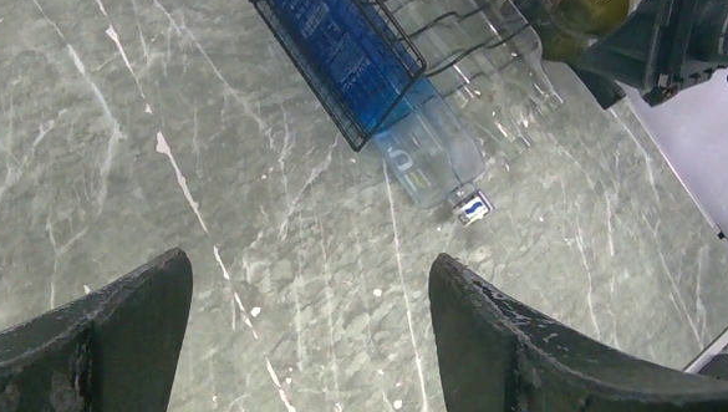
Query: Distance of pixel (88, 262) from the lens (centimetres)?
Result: 39.5
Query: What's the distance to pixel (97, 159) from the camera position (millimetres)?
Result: 426
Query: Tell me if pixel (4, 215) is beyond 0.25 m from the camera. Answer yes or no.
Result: yes
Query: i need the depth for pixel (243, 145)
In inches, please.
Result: 19.1
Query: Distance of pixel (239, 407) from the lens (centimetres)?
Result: 40.1
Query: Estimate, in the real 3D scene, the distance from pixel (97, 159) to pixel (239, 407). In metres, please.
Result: 0.228
